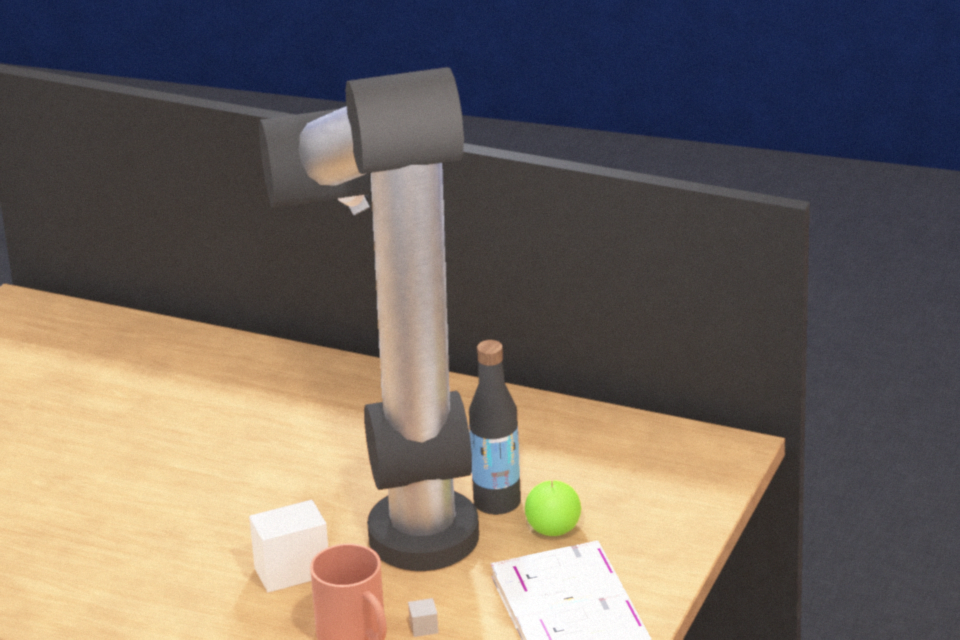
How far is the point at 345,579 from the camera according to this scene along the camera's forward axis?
360.4cm

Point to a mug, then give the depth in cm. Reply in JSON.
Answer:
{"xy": [348, 593], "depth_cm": 351.6}

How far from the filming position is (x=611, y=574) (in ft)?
11.92

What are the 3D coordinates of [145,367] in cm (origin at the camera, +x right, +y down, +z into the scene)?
(-45.0, 6.4, 408.8)

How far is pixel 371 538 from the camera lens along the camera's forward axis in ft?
12.16

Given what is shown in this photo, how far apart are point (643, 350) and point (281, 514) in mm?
571

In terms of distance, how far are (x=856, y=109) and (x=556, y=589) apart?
259.7cm

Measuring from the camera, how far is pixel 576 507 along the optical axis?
3711 millimetres

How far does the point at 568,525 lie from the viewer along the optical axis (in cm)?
370.9

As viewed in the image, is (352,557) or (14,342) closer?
(352,557)

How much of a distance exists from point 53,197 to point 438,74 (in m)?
1.03

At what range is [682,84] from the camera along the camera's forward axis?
20.022 ft

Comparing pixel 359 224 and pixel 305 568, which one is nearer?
pixel 305 568

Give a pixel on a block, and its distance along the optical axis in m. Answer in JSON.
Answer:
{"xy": [287, 544], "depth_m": 3.639}

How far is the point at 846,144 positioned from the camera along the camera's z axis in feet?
19.90

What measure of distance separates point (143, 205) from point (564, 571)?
0.89 meters

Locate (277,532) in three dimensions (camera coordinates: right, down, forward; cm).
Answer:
(-24.2, 25.4, 363.2)

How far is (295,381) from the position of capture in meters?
4.04

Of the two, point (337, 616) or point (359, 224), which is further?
point (359, 224)
